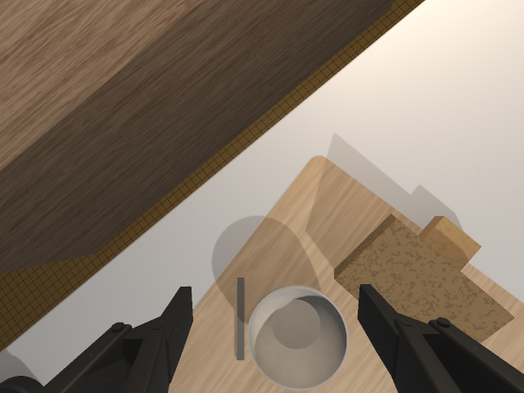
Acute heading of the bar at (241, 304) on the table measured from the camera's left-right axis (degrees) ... 90°
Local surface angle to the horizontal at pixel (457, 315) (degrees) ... 15°
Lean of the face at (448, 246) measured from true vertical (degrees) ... 90°
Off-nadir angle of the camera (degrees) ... 6°
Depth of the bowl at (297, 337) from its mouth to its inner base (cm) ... 3.8 centimetres
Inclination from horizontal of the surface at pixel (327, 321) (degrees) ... 38°
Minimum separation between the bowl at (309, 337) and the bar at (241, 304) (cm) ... 1.9 centimetres
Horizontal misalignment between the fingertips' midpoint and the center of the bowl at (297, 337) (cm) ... 8.6 centimetres
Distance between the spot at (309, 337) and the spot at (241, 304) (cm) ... 9.0 centimetres
